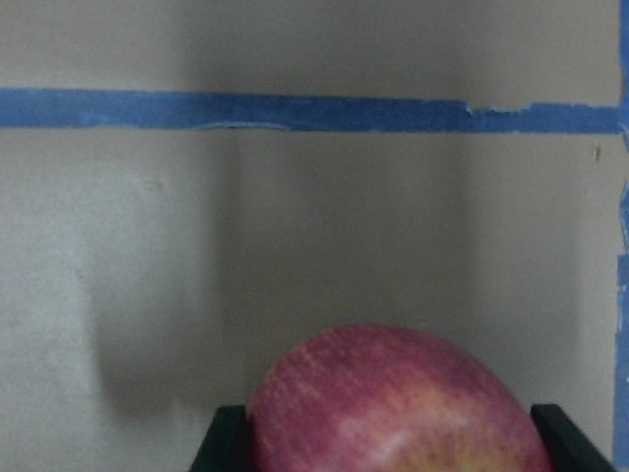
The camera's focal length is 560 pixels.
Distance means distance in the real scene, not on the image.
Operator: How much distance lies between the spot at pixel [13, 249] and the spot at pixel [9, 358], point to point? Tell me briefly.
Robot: Around 28 mm.
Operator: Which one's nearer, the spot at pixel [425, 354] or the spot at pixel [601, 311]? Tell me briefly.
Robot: Should be the spot at pixel [425, 354].
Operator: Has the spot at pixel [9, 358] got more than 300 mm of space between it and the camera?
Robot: no
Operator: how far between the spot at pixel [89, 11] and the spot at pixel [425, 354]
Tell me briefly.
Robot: About 127 mm.
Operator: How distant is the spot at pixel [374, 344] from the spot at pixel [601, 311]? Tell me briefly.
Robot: About 89 mm.
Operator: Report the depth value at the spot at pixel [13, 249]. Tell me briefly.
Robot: Somewhere near 147 mm.
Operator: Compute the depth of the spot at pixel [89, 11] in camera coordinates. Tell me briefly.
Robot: Approximately 145 mm.
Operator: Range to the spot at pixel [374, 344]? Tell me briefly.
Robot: About 157 mm.
